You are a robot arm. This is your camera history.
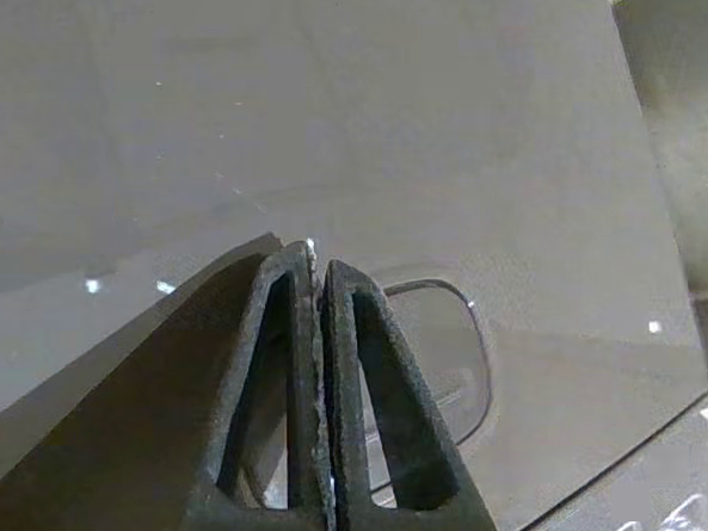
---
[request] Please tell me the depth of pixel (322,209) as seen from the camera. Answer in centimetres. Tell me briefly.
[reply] It's about 15.6 cm away.
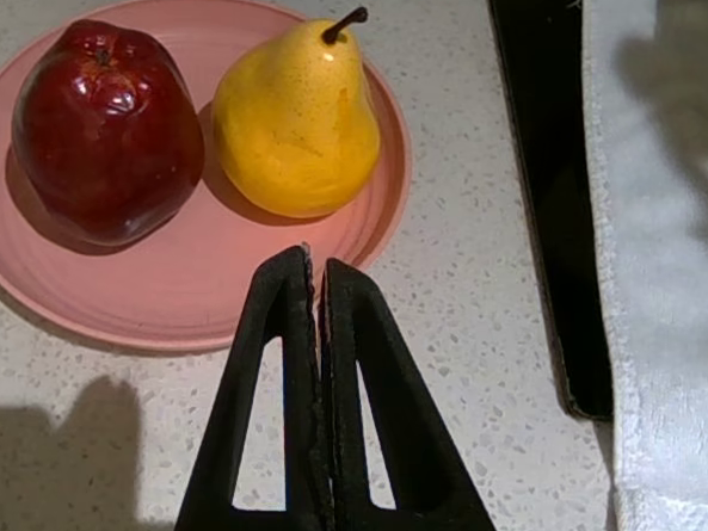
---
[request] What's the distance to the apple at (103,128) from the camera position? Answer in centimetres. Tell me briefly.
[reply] Maybe 26.0 cm.
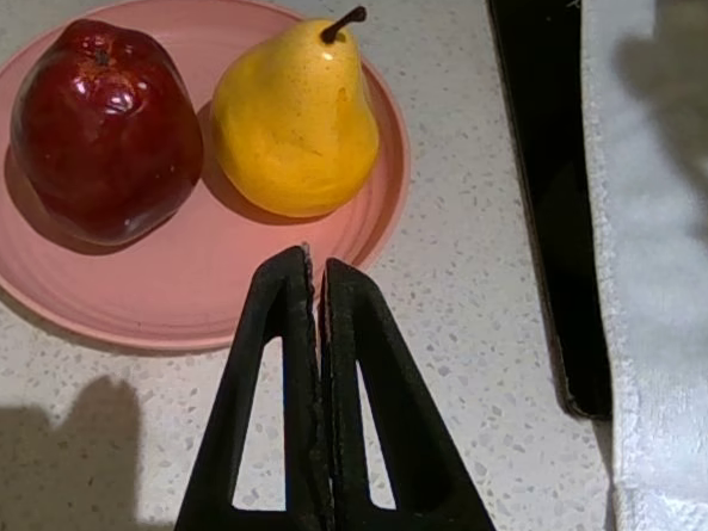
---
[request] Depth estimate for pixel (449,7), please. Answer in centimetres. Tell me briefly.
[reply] 44.2 cm, roughly.
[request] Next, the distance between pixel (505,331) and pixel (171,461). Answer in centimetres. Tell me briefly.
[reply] About 14.7 cm apart.
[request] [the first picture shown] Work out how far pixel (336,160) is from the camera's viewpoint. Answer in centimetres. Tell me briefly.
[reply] It's about 16.0 cm away.
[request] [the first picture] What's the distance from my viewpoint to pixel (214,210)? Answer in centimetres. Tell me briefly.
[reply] Around 14.1 cm.
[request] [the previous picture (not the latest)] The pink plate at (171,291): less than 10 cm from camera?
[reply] no
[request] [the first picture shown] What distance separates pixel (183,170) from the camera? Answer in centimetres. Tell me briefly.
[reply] Looks like 13.9 cm.
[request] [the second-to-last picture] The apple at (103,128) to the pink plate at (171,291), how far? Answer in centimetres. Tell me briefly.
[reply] Close to 7.6 cm.
